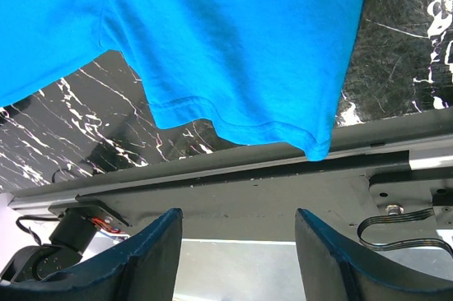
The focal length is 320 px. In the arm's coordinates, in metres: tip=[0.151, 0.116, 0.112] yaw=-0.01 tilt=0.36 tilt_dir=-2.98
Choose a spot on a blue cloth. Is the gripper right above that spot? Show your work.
Blue cloth: at (246, 51)
Where the gripper would land: (293, 83)
Gap right in the picture ≈ -0.031 m
Gap up in the picture ≈ 0.019 m
Picture right, in the arm's axes = (cos(yaw), sin(yaw)) = (cos(-0.01), sin(-0.01)) = (1.000, -0.010)
Picture up, in the arm's axes = (-sin(yaw), cos(yaw)) = (0.010, 1.000)
Move = gap right × picture right + gap up × picture up = -0.031 × (1.000, -0.010) + 0.019 × (0.010, 1.000) = (-0.031, 0.019) m
New position = tip + move = (0.151, 0.116) + (-0.031, 0.019) = (0.120, 0.135) m
Length of the move = √((-0.031)² + 0.019²) = 0.036 m
Lined up (within 0.02 m)? 0.036 ≥ 0.02, so no
